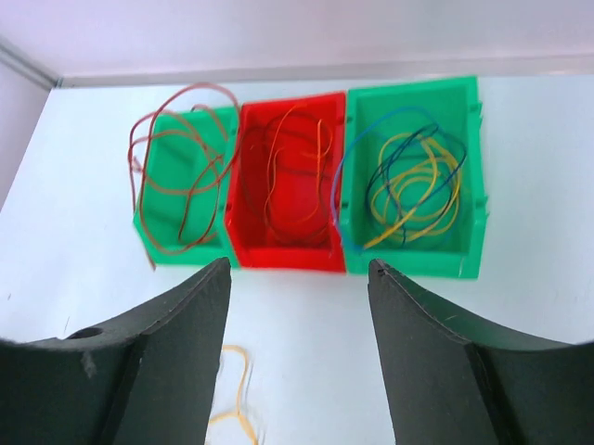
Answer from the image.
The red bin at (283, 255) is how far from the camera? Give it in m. 0.376 metres
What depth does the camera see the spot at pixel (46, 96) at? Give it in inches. 28.0 inches
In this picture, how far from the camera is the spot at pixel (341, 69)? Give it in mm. 491 millimetres
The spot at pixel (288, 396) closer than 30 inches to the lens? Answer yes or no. yes
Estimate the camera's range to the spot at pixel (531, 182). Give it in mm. 358 millimetres
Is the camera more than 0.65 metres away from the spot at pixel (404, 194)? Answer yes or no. no
